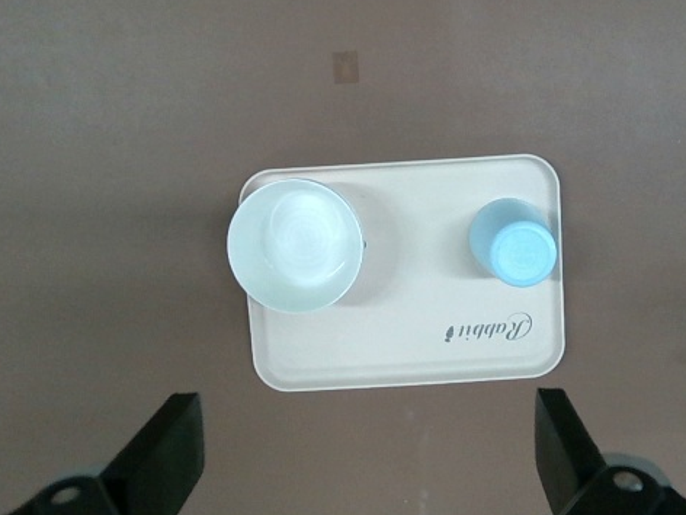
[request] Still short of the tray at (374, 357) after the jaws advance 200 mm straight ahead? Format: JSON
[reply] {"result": true}
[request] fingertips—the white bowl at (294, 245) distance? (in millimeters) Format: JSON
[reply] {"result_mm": 379}
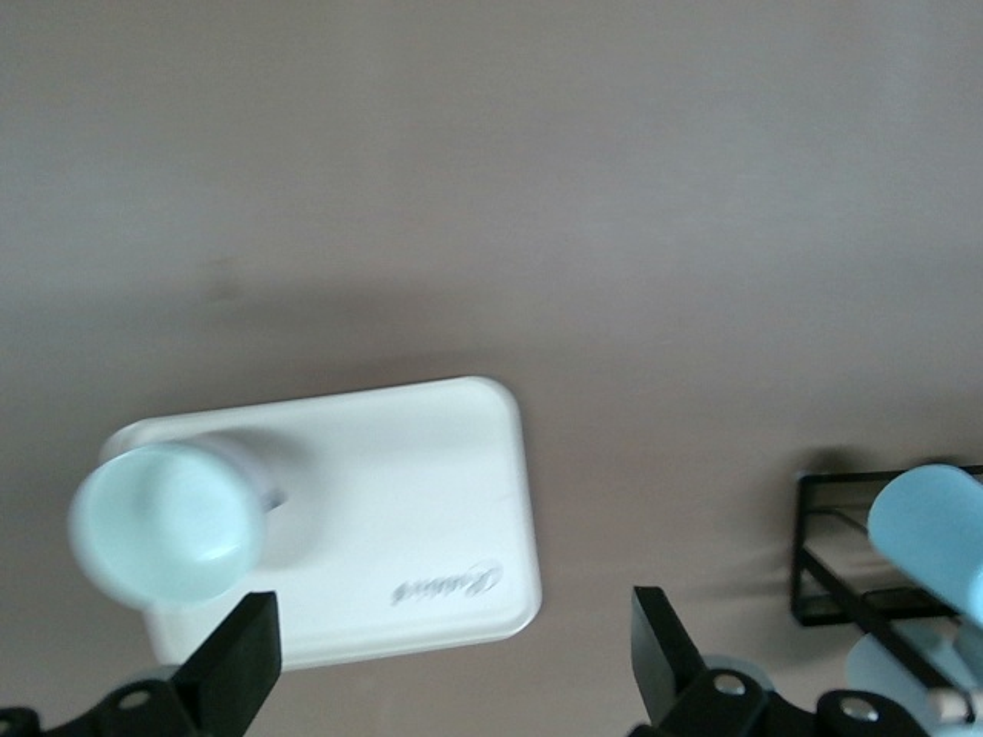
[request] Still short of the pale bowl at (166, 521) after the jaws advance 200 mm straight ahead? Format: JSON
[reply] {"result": true}
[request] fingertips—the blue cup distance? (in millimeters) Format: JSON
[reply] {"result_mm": 355}
